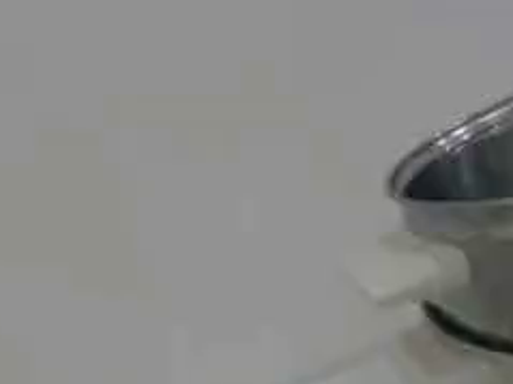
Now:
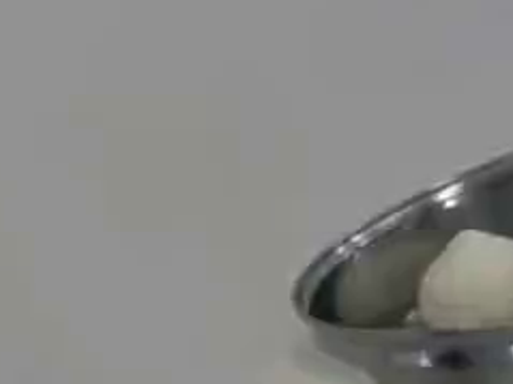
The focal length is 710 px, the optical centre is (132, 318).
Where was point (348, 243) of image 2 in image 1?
[449, 137]
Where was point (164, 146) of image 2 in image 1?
[260, 48]
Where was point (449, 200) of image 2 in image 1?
out of view
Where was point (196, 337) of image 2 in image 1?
[284, 246]
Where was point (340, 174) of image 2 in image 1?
[445, 78]
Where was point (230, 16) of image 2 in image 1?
out of view
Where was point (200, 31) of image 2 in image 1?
out of view
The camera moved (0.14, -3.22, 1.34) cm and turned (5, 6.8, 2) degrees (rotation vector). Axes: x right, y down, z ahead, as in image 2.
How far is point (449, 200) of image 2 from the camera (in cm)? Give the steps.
Same point in image 1: out of view, so can't triangulate
Depth by eye ≈ 47.7 cm
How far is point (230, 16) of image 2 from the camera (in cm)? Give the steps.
Same point in image 1: out of view, so can't triangulate
Depth by eye ≈ 61.4 cm
